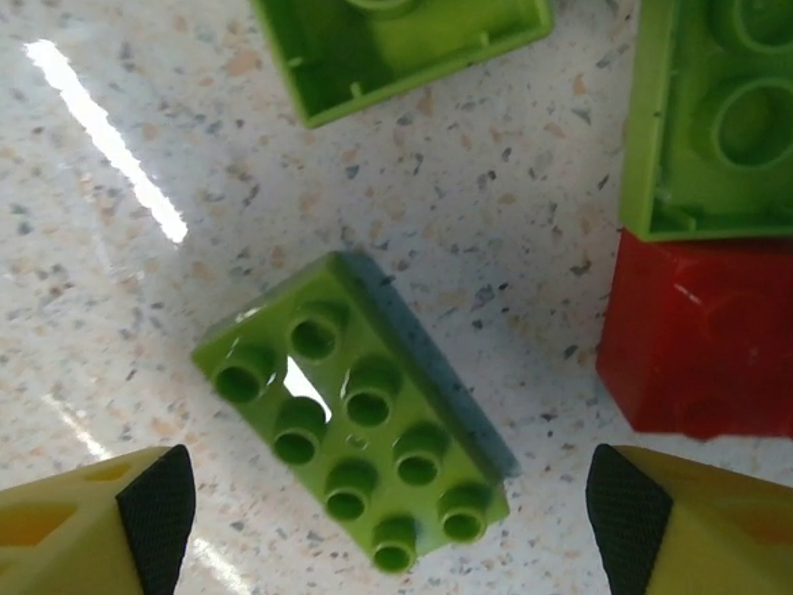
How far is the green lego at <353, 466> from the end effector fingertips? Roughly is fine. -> Around 1 centimetre.
